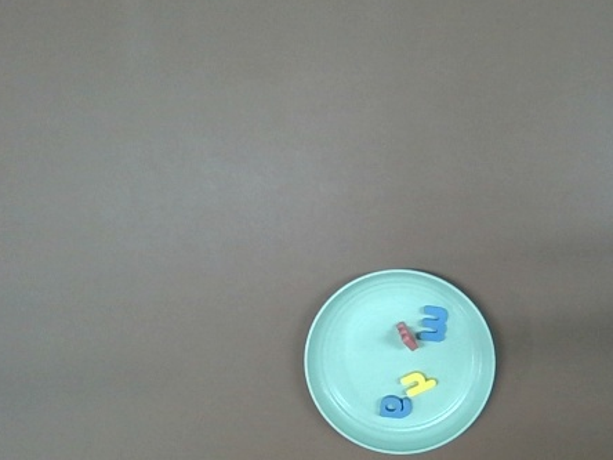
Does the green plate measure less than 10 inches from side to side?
Yep.
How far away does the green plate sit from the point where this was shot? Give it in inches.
23.1 inches.
